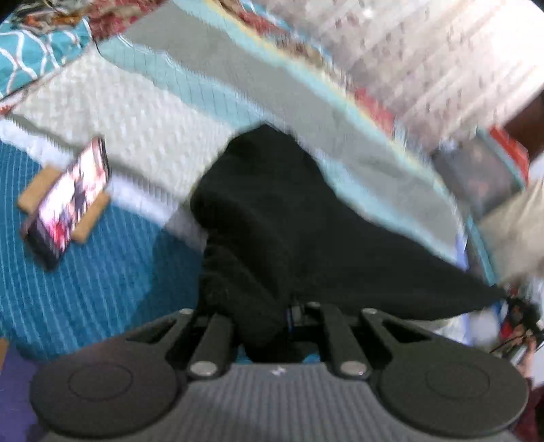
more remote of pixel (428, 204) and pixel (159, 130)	pixel (428, 204)
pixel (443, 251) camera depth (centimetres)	78.4
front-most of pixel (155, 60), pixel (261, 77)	pixel (155, 60)
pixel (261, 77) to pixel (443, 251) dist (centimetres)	83.2
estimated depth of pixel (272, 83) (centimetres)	59.1
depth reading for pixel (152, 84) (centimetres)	42.6
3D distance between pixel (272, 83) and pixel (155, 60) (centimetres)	31.1
